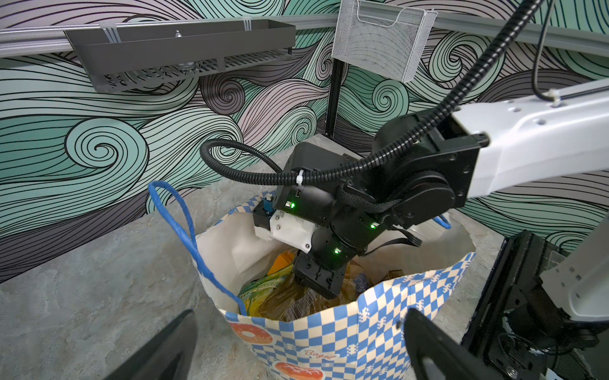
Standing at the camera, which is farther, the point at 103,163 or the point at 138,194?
the point at 138,194

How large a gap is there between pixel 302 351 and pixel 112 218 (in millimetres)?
621

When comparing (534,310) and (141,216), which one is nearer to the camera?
(534,310)

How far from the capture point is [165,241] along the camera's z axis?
538 mm

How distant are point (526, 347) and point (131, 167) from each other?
90.8 cm

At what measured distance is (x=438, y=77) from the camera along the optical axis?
0.611 meters

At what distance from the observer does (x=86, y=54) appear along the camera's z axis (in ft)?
0.960

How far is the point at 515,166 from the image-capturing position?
0.499ft

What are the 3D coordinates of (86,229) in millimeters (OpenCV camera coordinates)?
(-534, 79, 534)

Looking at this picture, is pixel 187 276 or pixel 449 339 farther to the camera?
pixel 187 276

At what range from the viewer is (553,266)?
52.3 cm

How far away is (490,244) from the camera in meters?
0.568

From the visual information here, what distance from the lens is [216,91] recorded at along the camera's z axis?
1.934ft

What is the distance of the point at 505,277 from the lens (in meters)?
0.502

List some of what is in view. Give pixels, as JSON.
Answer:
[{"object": "blue cord handle", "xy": [178, 223]}]

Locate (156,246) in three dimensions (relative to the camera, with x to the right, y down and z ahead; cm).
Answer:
(-35.3, 11.8, 52.7)

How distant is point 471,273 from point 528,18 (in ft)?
1.805

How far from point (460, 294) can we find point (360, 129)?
0.623 meters
